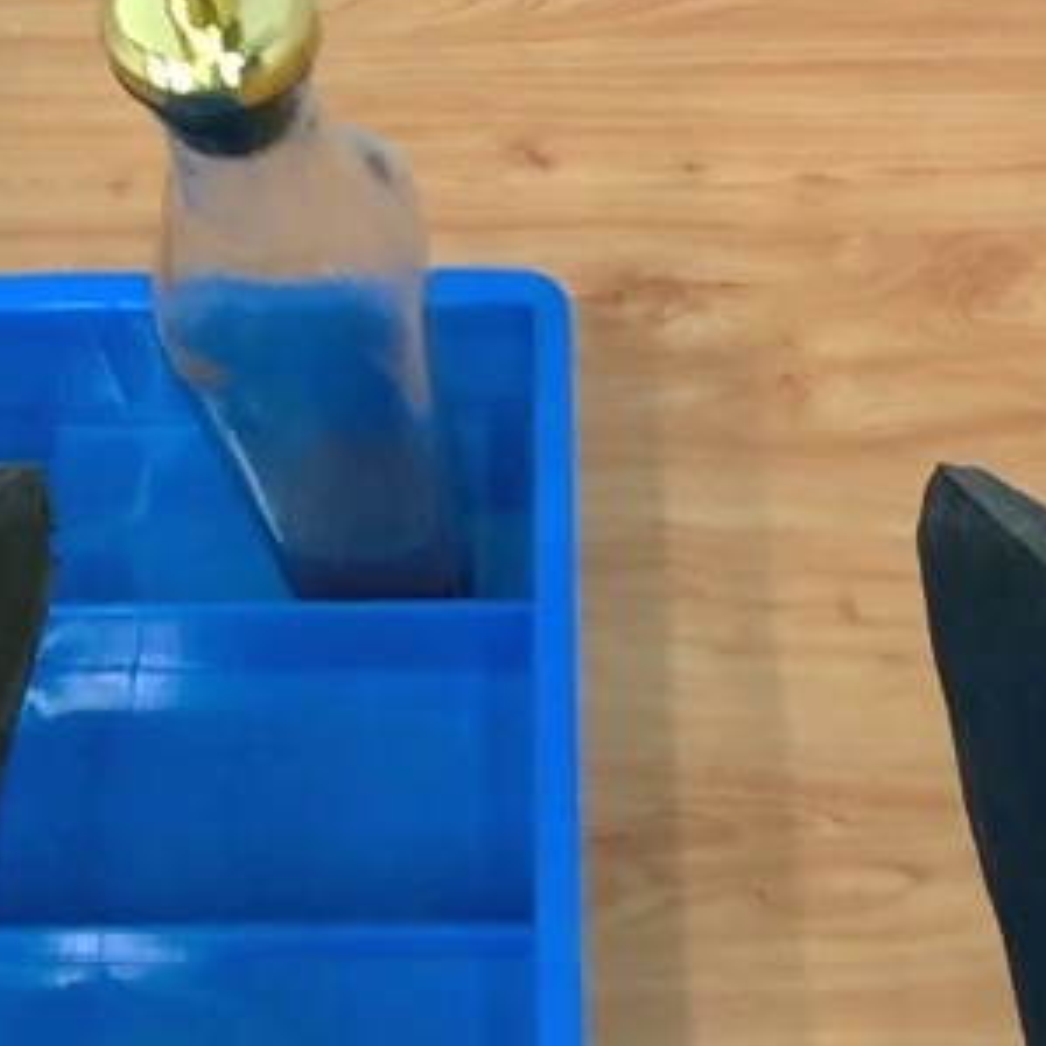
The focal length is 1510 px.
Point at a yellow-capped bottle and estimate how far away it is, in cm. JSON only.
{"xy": [288, 274], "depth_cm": 28.9}
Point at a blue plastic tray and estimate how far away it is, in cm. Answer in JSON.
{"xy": [271, 946], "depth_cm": 39.8}
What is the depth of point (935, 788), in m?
0.44
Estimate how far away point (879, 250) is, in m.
0.53
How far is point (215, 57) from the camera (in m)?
0.24
